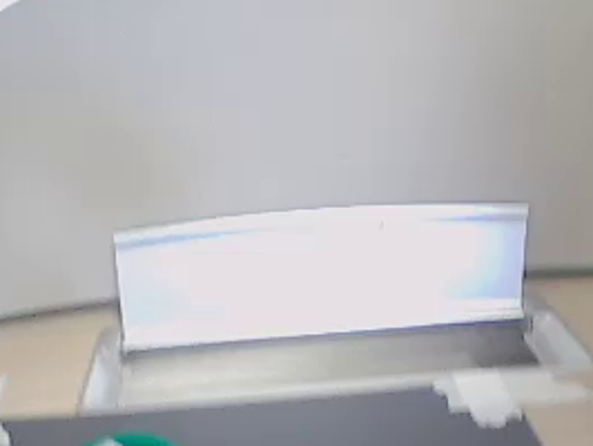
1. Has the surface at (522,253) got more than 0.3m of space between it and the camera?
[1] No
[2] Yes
[2]
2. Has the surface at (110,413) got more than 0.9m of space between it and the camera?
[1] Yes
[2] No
[2]
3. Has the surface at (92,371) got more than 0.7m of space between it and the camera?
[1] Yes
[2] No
[2]
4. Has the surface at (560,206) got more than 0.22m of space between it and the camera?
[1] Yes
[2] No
[1]
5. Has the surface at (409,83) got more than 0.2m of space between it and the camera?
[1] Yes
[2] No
[1]
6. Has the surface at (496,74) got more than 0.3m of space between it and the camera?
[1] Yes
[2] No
[1]
